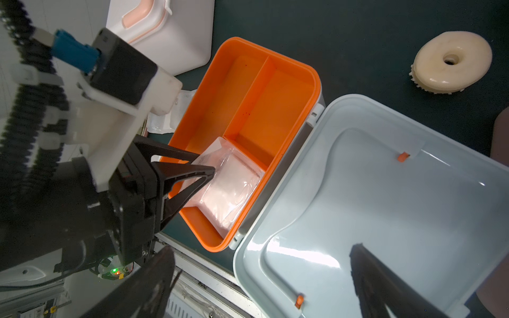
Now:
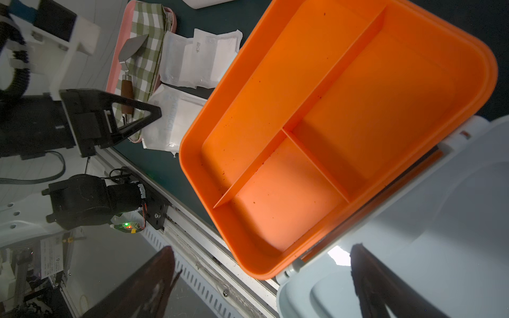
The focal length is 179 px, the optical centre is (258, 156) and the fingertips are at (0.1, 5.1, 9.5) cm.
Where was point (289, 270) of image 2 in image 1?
[236, 235]
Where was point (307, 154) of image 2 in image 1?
[242, 152]
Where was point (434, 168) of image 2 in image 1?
[309, 139]
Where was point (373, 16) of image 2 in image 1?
[264, 62]
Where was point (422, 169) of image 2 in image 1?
[304, 142]
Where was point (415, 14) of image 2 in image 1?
[281, 58]
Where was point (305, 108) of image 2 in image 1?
[239, 123]
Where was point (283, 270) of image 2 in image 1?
[233, 237]
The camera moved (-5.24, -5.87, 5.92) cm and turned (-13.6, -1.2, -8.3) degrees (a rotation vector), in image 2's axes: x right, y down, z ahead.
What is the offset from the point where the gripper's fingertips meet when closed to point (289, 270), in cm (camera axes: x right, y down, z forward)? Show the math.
In image 1: (236, 235)
Lens distortion: small
Without the rotation = (236, 235) rotated by (13.6, 1.2, 8.3) degrees = (234, 185)
Shift in y = 185 − 270 = -85 px
Pixels from centre = 185 − 156 = 29 px
Depth = (focal length × move down − pixels from centre × move ahead) ÷ shift = (179 × (-5.87) − 29 × 5.92) ÷ (-85) = (-1050.73 − 171.68) ÷ (-85) = -1222.41 ÷ (-85) = 14.4 cm
Right of the camera ≈ 2.4 cm
Down from the camera ≈ 8.6 cm
From the fingertips = (right, down, depth) − fingertips = (2.4, 8.6, 14.4) − (0.1, 5.1, 9.5) = (2.3, 3.5, 4.9) cm
Between the fingers? no
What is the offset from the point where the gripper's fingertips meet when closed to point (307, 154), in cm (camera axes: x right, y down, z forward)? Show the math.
In image 1: (242, 152)
Lens distortion: small
Without the rotation = (242, 152) rotated by (13.6, 1.2, 8.3) degrees = (249, 107)
Shift in x = 249 − 307 = -58 px
Pixels from centre = 249 − 258 = -9 px
Depth = (focal length × move right − pixels from centre × move ahead) ÷ shift = (179 × (-5.24) − (-9) × 5.92) ÷ (-58) = (-937.96 − (-53.28)) ÷ (-58) = -884.68 ÷ (-58) = 15.3 cm
Right of the camera = (x − centre x) × depth ÷ focal length = (307 − 258) × 15.3 ÷ 179 = 4.2 cm
Down from the camera = (y − centre y) × depth ÷ focal length = (154 − 156) × 15.3 ÷ 179 = -0.2 cm
From the fingertips = (right, down, depth) − fingertips = (4.2, -0.2, 15.3) − (0.1, 5.1, 9.5) = (4.1, -5.3, 5.8) cm
Between the fingers? no
